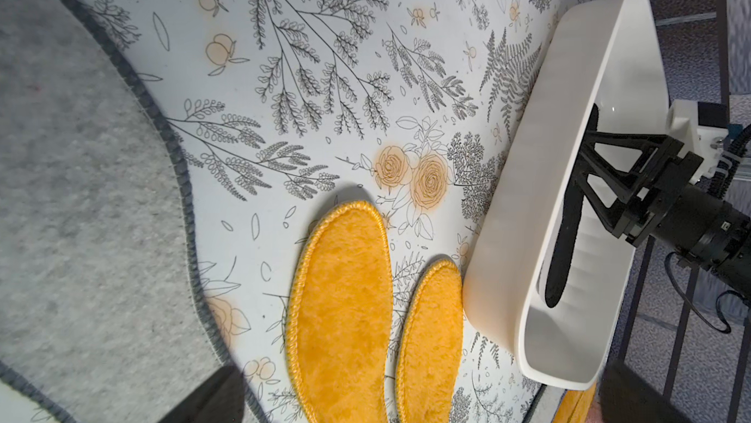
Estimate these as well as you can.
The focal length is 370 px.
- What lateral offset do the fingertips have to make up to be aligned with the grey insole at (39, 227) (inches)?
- Left: 5.2 in
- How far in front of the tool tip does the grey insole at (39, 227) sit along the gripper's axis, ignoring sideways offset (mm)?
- 44 mm
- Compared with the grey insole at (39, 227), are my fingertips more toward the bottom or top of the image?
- Bottom
